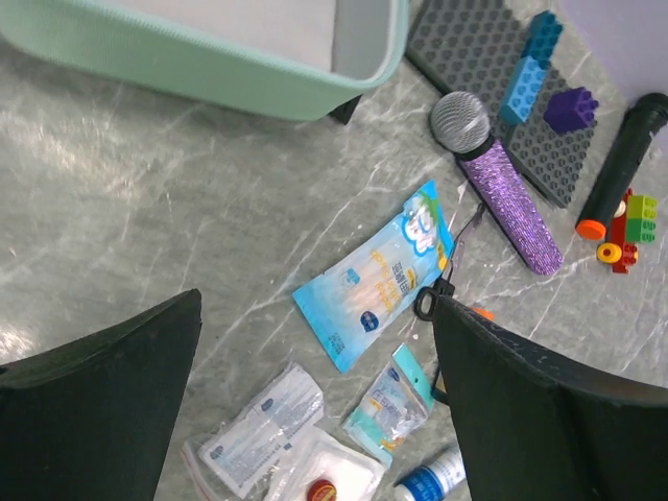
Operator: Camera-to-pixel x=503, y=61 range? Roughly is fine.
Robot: 43 cm
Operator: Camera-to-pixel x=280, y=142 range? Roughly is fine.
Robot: 33 cm
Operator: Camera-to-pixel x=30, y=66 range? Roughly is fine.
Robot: 24 cm
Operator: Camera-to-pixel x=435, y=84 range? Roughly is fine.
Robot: 41 cm
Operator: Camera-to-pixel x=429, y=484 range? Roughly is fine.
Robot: 39 cm
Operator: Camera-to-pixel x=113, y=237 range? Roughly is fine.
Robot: 27 cm
